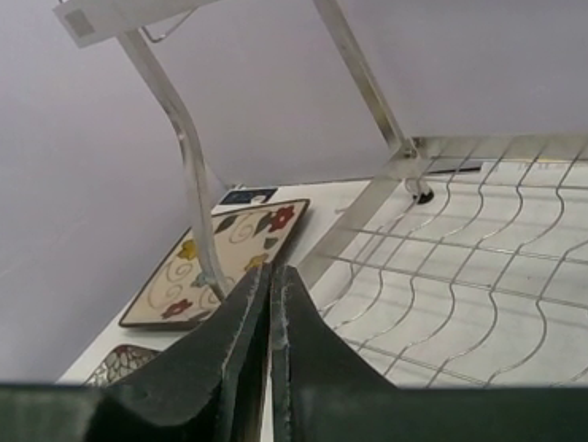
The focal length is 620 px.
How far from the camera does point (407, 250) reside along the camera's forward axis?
643 millimetres

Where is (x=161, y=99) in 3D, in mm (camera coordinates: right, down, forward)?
(-103, -94, 481)

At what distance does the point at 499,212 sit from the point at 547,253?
8.7 centimetres

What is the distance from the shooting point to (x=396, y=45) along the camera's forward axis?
667 mm

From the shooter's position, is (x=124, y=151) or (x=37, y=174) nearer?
(x=37, y=174)

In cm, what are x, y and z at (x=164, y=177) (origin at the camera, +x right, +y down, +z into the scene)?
(-19.8, -6.7, 95.5)

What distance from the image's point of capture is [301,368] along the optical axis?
0.086 meters

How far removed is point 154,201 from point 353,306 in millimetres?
439

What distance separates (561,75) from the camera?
586 millimetres

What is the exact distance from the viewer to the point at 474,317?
1.728 feet

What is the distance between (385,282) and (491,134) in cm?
18.0

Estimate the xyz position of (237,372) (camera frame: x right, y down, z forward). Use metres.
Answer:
(-0.008, 0.021, 0.087)

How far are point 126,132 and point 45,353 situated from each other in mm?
327

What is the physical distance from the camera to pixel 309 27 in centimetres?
71.4

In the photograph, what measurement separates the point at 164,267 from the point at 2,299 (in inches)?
8.15

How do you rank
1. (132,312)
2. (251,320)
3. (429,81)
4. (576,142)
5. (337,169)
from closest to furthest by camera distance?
(251,320)
(576,142)
(429,81)
(132,312)
(337,169)

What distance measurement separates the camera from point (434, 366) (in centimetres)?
50.4

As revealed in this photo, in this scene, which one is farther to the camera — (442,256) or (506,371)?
(442,256)

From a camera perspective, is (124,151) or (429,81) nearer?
(429,81)

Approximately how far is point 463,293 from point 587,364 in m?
0.136

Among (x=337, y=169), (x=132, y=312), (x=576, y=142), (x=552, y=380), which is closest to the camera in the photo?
(x=552, y=380)

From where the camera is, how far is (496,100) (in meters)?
0.645

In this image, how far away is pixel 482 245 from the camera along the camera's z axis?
59.2 centimetres
